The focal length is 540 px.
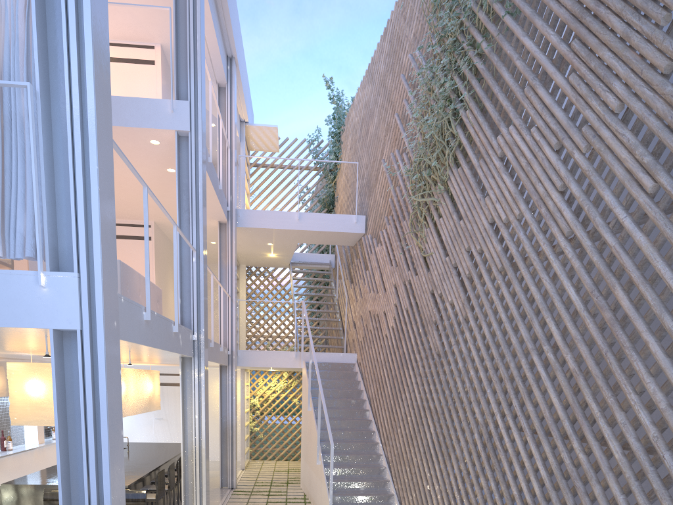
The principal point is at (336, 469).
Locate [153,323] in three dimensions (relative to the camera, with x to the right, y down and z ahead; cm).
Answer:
(-84, -67, 247)

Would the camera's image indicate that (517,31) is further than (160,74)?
No

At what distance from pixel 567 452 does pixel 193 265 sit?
8.20 feet

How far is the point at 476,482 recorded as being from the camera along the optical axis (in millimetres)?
2844

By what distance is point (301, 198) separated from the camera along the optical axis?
703 centimetres

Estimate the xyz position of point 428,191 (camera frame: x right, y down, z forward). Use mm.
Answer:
(547, -1661, 3229)

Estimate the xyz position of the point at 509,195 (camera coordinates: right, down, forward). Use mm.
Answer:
(795, -1264, 2491)

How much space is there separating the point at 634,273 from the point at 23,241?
1919mm

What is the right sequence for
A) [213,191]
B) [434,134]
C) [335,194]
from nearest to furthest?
[434,134]
[213,191]
[335,194]

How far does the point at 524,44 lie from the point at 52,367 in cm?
239

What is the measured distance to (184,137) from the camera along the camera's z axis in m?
3.32

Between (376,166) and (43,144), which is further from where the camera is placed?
(376,166)

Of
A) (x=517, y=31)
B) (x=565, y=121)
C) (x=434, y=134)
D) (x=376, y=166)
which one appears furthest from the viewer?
(x=376, y=166)

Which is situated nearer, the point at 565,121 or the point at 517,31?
the point at 565,121

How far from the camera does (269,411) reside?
293 inches

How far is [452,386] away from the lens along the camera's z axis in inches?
123

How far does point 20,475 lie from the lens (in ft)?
15.6

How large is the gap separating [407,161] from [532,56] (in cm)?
162

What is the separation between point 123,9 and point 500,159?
3270mm

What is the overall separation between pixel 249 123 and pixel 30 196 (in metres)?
5.38

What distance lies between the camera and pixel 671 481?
65.0 inches

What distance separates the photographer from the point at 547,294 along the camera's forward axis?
230cm

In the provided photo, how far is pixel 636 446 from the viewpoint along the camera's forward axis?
1.71 m
